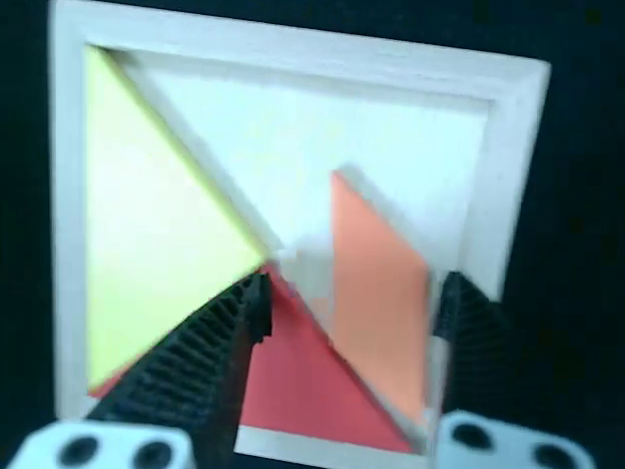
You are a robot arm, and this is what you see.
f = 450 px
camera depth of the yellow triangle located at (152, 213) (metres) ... 0.152
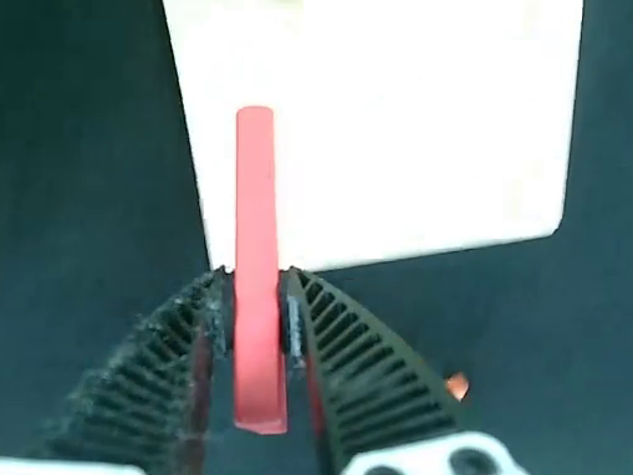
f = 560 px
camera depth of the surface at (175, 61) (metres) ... 0.166
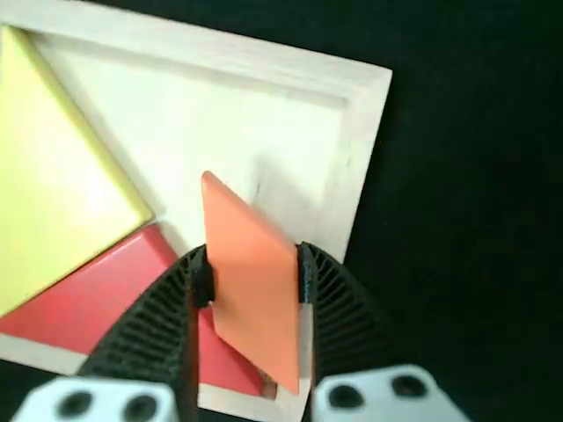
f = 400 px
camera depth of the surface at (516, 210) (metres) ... 0.128
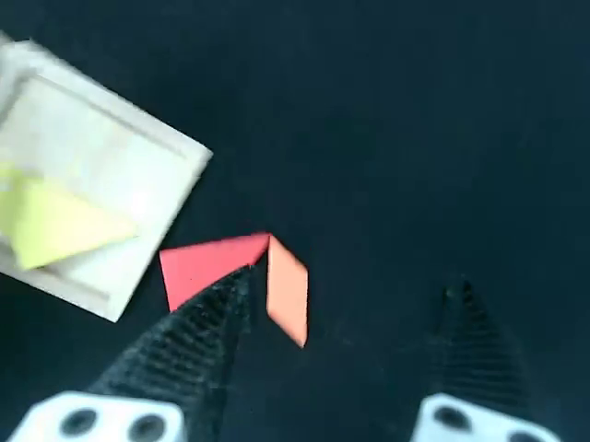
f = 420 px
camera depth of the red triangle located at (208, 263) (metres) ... 0.262
